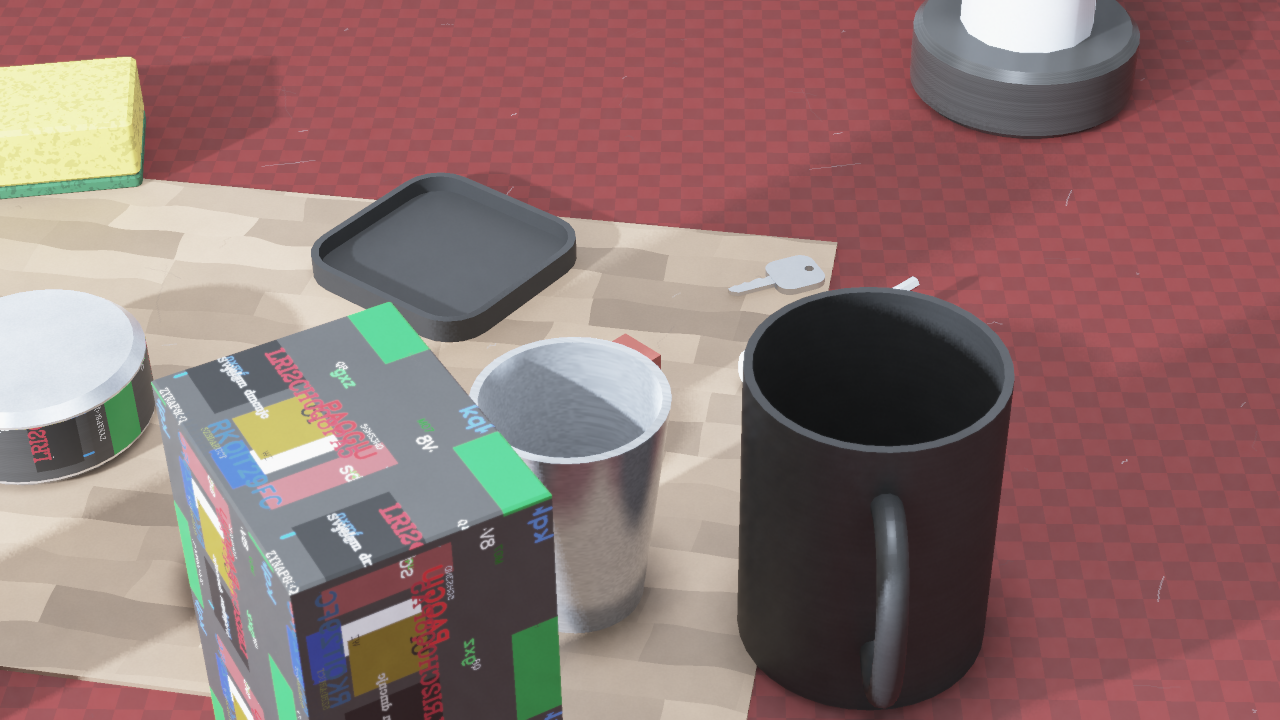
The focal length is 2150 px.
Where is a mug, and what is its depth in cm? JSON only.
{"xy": [870, 494], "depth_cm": 65.4}
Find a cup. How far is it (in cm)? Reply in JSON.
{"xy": [593, 492], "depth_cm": 69.2}
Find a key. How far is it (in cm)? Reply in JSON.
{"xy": [785, 277], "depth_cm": 90.1}
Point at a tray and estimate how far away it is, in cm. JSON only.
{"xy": [445, 255], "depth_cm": 91.7}
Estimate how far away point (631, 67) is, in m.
1.051
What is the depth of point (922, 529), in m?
0.664
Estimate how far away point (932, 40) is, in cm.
99.9
